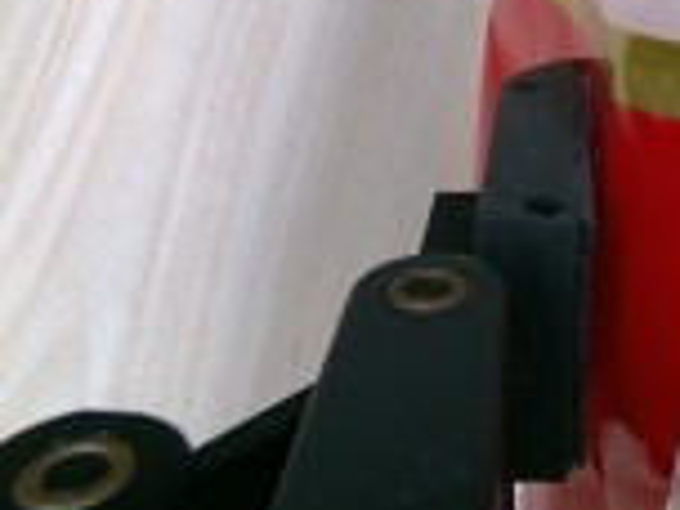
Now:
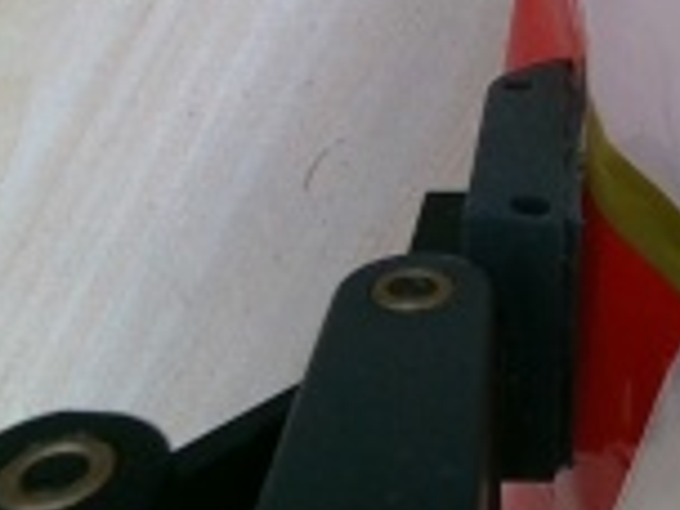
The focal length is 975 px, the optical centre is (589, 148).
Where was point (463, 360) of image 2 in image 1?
on the gripper
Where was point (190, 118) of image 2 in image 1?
[203, 329]
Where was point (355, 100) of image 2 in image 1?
[315, 289]
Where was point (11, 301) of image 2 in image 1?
hidden
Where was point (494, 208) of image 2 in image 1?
on the gripper
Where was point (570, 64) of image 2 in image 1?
on the gripper
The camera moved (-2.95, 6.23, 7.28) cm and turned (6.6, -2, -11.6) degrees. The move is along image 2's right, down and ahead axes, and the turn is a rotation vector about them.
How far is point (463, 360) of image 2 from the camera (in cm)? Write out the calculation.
Same point in image 1: it moves with the camera, so can't triangulate
Depth ≈ 6.9 cm
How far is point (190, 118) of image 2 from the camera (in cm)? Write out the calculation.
Same point in image 1: (203, 329)
Lens distortion: small
Without the rotation = (203, 329) rotated by (-6.6, 2, 11.6) degrees = (193, 364)
Disparity in y = 364 − 118 = 246 px
Pixels from centre = 364 − 148 = 216 px
Depth = (focal length × move down − pixels from centre × move ahead) / disparity = (975 × 6.23 − 216 × 7.28) / 246 = (6074.25 − 1572.48) / 246 = 4501.77 / 246 = 18.3 cm
